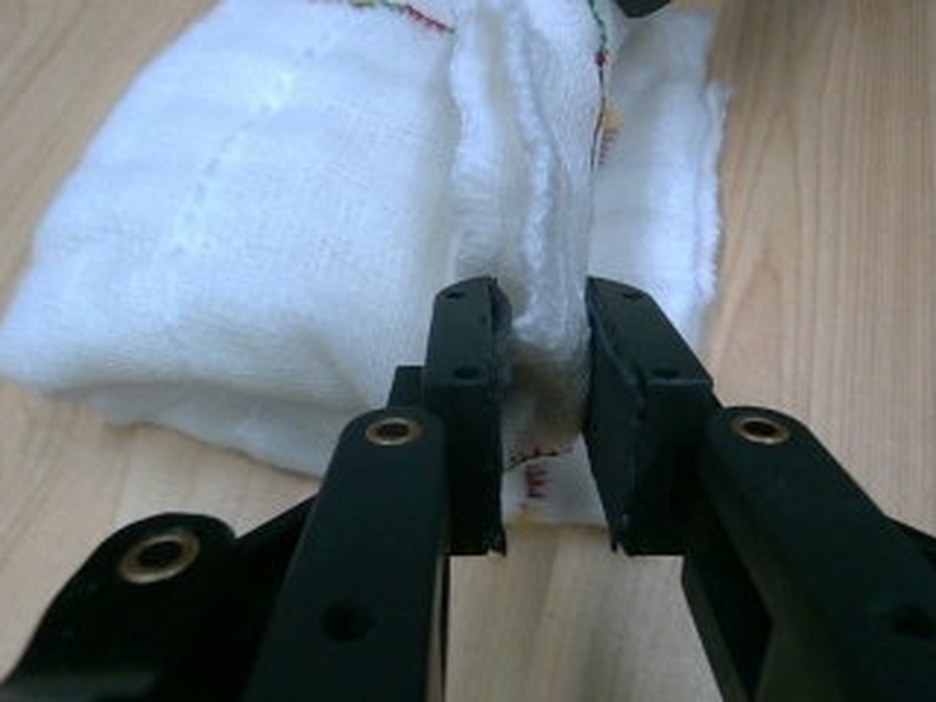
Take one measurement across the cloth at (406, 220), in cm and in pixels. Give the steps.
Actual span ~ 13.9 cm
Edges: (88, 147), (712, 290)
Span in the image = sqrt((712 - 88)**2 + (290 - 147)**2) = 640 px
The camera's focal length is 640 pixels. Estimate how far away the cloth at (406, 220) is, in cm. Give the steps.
Depth = focal length * actual span / span in the image = 640 * 13.9 / 640 = 13.9 cm
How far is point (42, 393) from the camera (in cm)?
12.1
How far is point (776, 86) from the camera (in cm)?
17.7
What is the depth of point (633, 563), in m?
0.12
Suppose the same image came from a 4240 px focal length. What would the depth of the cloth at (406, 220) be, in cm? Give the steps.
Depth = focal length * actual span / span in the image = 4240 * 13.9 / 640 = 92.1 cm
